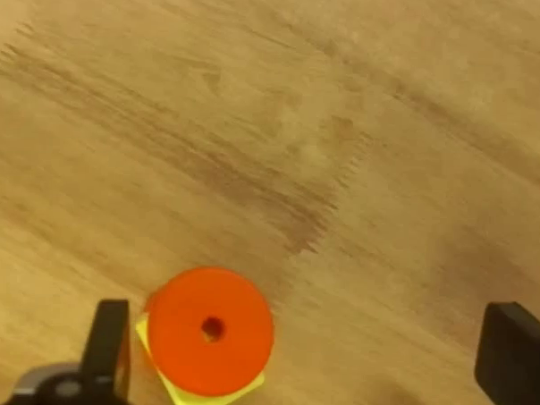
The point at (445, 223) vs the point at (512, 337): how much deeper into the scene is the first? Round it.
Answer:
around 0.12 meters
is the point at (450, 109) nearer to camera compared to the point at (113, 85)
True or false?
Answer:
false
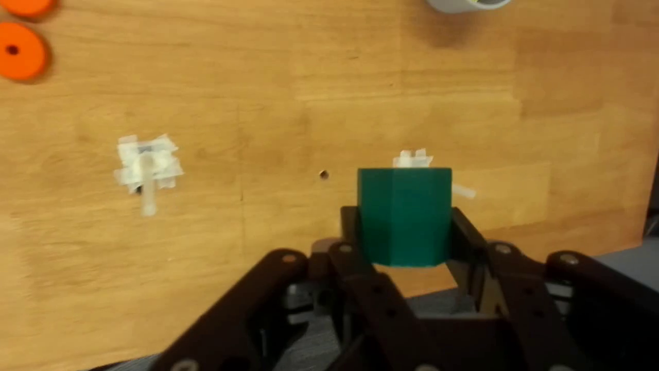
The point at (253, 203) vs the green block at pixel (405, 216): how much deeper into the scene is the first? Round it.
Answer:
around 0.20 meters
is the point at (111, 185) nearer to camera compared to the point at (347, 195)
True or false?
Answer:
true
